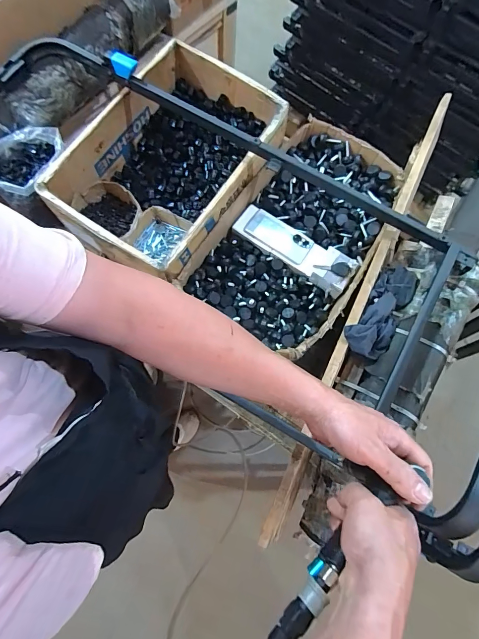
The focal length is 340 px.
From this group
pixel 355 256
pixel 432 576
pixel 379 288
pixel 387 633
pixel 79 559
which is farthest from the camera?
pixel 432 576

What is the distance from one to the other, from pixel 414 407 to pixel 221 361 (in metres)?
0.434

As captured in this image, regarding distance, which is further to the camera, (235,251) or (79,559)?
(235,251)

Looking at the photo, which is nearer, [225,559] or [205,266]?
[205,266]

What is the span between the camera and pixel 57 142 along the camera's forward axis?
78.1 cm

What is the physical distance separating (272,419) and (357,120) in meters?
1.577

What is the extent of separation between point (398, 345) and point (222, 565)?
1.203m

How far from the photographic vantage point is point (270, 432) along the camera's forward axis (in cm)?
80.6

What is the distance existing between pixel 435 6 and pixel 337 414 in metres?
1.361

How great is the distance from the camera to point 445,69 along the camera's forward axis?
1.154 m

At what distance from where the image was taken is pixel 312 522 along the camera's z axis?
1.961ft

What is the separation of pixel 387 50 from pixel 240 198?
988 millimetres

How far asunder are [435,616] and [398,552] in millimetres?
1849

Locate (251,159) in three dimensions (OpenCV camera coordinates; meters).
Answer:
(0.027, -0.366, 0.780)

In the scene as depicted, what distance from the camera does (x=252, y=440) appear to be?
140.4 centimetres

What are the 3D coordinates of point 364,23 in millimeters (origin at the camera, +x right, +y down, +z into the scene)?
(456, -1079, 1236)

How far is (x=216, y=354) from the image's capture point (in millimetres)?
380

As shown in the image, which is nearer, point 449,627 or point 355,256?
point 355,256

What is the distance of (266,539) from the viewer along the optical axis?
575mm

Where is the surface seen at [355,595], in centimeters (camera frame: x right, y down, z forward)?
(9.8, 23.2, 28.5)

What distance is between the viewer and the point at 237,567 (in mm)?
1326

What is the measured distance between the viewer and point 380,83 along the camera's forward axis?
4.462 feet

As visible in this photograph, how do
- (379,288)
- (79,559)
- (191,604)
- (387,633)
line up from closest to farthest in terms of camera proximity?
1. (387,633)
2. (79,559)
3. (379,288)
4. (191,604)
